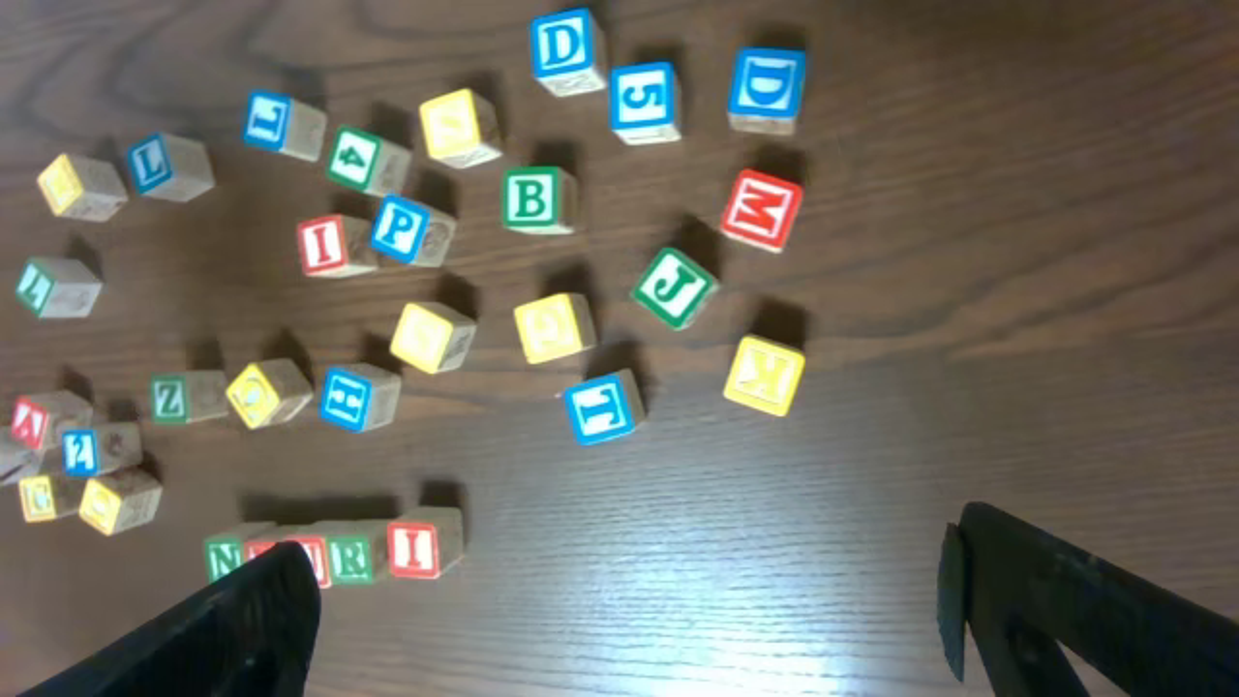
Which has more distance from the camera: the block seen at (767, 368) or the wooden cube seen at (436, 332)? That would be the wooden cube.
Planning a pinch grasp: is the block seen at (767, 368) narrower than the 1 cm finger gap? Nope.
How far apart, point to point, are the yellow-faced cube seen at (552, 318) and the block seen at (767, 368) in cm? Around 10.8 cm, point to point.
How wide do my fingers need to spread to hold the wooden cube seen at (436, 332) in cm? It measures about 4.0 cm.
